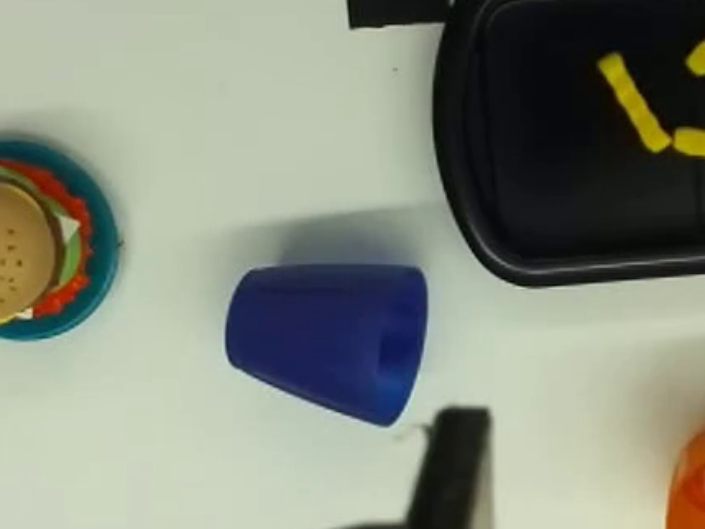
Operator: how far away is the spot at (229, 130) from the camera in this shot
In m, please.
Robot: Approximately 0.615 m
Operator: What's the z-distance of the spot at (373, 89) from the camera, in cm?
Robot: Approximately 60.0 cm
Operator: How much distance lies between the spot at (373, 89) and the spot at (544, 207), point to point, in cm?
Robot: Approximately 10.1 cm
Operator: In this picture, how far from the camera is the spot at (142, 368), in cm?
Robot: Approximately 64.3 cm
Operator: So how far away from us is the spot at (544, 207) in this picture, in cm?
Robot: Approximately 59.1 cm
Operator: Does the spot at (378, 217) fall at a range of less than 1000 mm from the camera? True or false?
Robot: True
